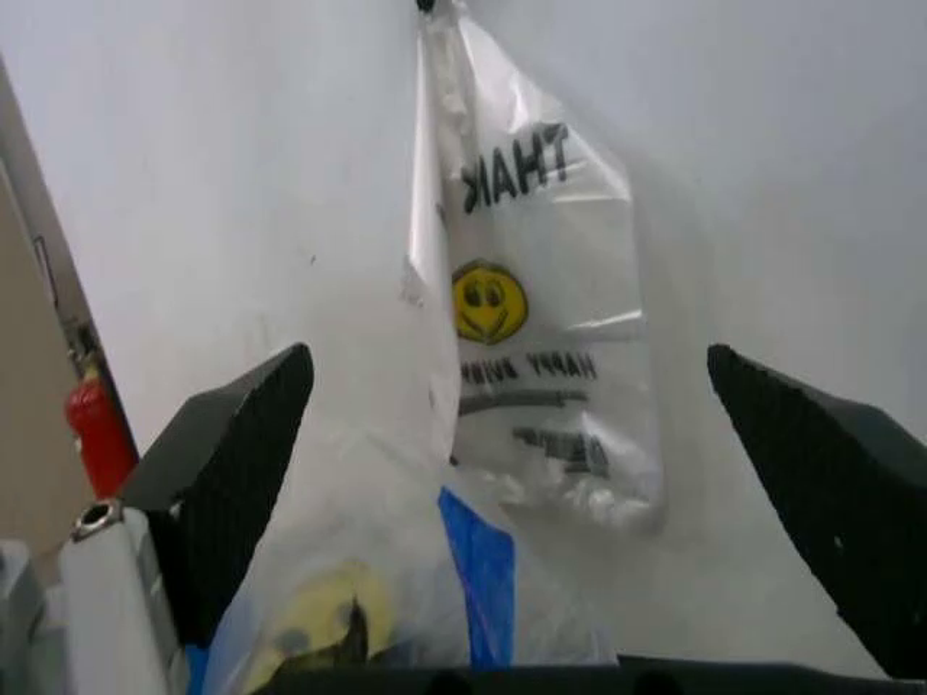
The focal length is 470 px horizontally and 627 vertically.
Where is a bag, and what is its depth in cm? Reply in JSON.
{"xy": [558, 416], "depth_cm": 45.4}
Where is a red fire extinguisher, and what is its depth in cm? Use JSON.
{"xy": [107, 452], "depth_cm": 92.5}
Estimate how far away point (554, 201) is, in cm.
39.0
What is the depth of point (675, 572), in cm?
44.7
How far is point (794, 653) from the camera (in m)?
0.415
